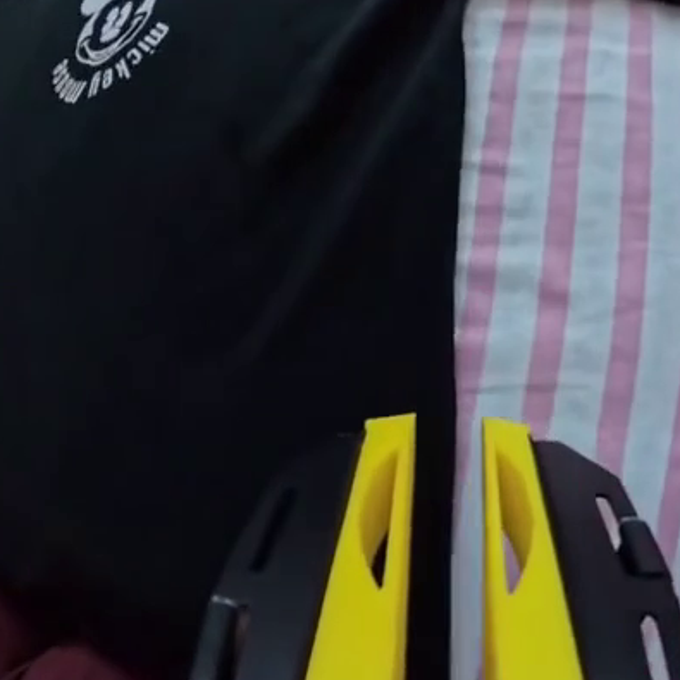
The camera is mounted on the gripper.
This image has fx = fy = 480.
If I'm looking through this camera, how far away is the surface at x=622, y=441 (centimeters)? 19.0 cm
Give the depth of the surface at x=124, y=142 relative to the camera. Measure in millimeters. 314 mm
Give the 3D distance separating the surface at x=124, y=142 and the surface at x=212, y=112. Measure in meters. 0.072 m
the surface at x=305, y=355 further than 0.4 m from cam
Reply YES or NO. NO
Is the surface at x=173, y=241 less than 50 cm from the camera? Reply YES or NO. YES
